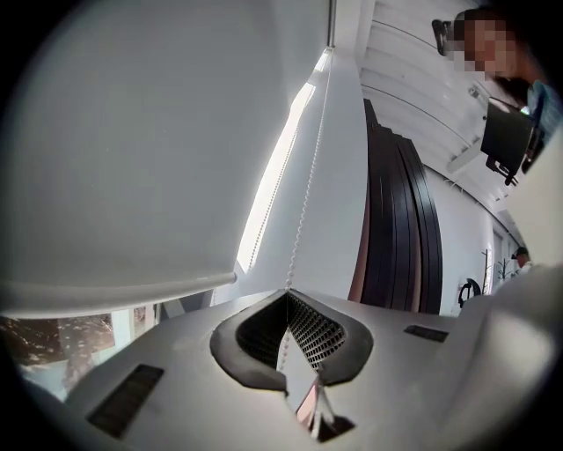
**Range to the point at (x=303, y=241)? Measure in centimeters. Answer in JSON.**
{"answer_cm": 23.1}

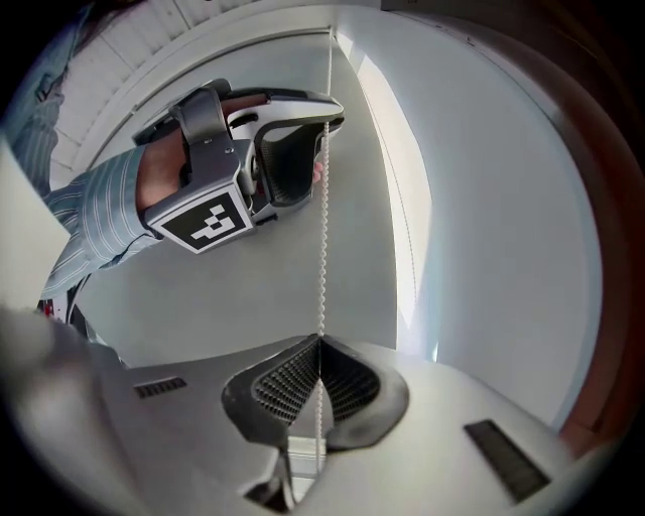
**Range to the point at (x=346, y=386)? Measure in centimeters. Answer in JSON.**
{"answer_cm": 7.4}

